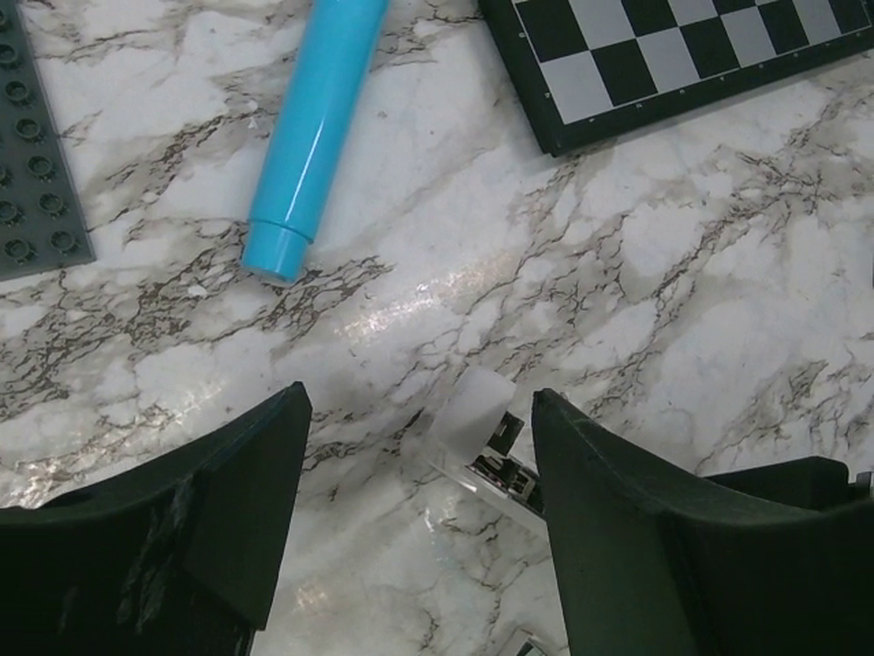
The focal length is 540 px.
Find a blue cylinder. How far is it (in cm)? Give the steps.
Position in the image: (316, 129)
Endpoints: (278, 122), (343, 143)
Apparent size = sqrt((343 - 278)^2 + (143 - 122)^2) = 68 px
Real size ≈ 2.9 cm
Depth = focal length * real size / apparent size = 540 * 2.9 / 68 = 23.0 cm
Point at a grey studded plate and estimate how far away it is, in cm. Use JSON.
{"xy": [41, 151], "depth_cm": 22.2}
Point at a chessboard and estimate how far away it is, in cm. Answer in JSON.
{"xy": [683, 55], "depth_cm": 32.4}
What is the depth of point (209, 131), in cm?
25.2
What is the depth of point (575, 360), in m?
0.300
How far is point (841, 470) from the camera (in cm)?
17.2
